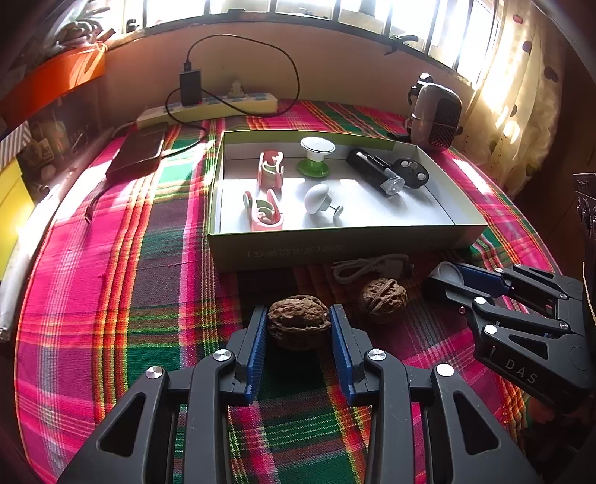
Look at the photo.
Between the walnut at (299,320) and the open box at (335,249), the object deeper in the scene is the open box.
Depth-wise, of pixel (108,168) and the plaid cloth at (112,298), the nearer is the plaid cloth at (112,298).
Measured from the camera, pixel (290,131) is 21 cm away.
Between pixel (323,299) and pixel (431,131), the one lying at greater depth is pixel (431,131).
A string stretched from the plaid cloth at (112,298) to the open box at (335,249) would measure 16 cm.
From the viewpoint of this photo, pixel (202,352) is 11 cm away.
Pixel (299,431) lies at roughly 9 cm from the camera.
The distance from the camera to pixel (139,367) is 10 cm.
